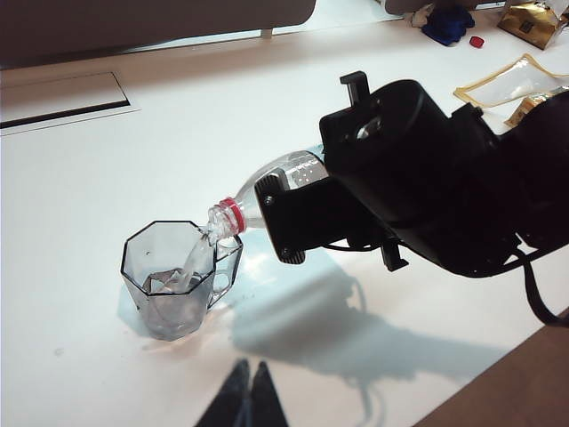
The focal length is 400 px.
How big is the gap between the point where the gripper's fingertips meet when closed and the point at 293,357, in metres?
0.345

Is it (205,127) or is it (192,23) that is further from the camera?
(192,23)

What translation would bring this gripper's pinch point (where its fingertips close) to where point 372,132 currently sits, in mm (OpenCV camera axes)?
(53, -83, 127)

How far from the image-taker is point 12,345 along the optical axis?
0.382 metres

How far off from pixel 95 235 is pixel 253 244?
0.605ft

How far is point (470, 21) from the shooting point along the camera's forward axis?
1.029 m

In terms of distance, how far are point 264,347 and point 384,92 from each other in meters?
0.295

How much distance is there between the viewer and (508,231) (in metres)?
0.238

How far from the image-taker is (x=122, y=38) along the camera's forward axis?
0.673m

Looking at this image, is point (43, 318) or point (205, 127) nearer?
point (43, 318)

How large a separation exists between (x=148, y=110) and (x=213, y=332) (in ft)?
1.237

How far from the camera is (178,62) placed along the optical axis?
72.3 centimetres

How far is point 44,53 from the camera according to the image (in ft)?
2.065

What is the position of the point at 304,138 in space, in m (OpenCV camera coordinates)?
(0.020, -0.123, 0.652)

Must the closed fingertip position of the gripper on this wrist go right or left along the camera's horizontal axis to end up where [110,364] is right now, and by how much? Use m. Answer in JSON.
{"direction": "left", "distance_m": 0.164}

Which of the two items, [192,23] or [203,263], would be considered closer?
[203,263]

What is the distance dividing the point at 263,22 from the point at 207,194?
42.8cm

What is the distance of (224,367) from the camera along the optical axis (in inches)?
15.86

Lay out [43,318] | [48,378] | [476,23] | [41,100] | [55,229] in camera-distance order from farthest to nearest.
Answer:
1. [476,23]
2. [41,100]
3. [55,229]
4. [43,318]
5. [48,378]

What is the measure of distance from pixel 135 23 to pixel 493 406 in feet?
2.416

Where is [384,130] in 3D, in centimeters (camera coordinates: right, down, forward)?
(4.9, -4.5, 21.6)

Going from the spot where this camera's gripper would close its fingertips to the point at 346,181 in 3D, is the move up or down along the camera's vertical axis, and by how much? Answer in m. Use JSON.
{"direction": "up", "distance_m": 0.057}

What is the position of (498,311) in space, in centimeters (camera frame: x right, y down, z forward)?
(25.5, 12.0, 50.2)

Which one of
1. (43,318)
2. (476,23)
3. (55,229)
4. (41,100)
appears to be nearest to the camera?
(43,318)

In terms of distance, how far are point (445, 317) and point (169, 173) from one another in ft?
1.317

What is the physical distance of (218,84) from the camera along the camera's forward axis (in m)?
0.705

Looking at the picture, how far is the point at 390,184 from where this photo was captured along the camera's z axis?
221 mm
